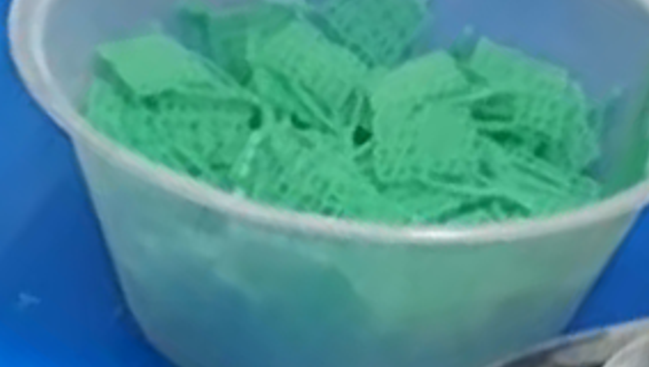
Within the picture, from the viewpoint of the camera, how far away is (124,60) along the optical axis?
1.321 feet

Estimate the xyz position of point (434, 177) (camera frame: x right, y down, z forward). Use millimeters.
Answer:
(27, -1, 388)

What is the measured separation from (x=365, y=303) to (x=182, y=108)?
86mm

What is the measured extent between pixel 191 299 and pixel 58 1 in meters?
0.08

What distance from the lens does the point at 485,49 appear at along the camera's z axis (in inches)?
17.04

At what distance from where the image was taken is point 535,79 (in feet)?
1.39

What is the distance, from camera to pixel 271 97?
0.41 metres

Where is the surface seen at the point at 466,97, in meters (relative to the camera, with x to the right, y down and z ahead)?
(0.037, -0.022, 0.413)

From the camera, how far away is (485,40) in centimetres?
43.6

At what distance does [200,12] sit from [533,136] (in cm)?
9.7

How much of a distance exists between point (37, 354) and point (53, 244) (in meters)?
0.04

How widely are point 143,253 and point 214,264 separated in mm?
24

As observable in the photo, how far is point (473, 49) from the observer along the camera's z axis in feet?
1.43

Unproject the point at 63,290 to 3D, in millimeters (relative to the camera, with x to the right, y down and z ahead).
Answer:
(-67, 27, 403)

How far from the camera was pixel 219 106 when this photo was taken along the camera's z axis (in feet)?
1.32

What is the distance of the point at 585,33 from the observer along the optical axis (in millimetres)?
448

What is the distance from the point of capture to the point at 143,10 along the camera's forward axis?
1.397 ft

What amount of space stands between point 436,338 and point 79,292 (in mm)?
100
